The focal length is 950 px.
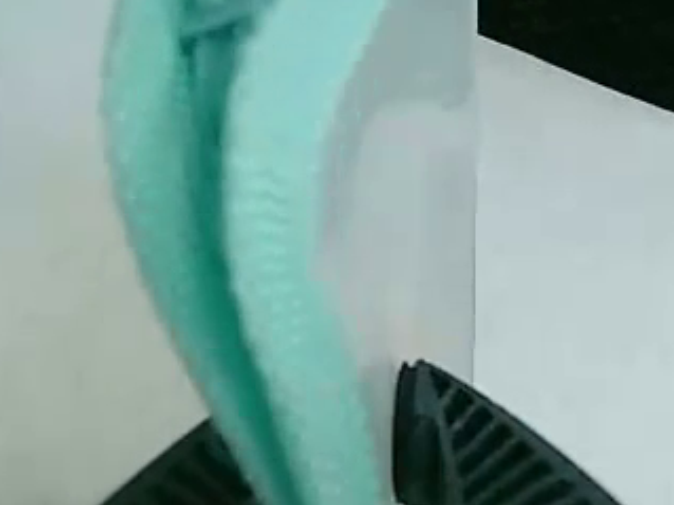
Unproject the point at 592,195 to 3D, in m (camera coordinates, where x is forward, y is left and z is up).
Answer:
(0.379, -0.104, 0.023)

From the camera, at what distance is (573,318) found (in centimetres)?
33.3

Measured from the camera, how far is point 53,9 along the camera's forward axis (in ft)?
1.39

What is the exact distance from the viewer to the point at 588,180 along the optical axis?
15.14 inches

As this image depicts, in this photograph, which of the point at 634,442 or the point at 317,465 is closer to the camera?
the point at 317,465

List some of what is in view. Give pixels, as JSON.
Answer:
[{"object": "mint zipper tape", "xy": [260, 290]}, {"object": "translucent wall", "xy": [419, 123]}]

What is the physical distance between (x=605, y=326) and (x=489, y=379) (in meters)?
0.05

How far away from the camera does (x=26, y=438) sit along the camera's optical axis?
0.28m

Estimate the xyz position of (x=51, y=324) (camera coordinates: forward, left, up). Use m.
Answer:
(0.311, 0.089, -0.023)

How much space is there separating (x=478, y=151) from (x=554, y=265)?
65 millimetres

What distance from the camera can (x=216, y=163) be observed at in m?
0.09

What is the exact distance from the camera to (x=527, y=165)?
38.7cm

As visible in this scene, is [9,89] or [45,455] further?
[9,89]

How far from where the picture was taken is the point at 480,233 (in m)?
0.36

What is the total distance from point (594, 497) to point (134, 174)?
0.189ft

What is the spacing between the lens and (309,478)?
0.10 meters

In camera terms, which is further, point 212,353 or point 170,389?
point 170,389

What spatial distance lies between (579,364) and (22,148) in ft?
0.71
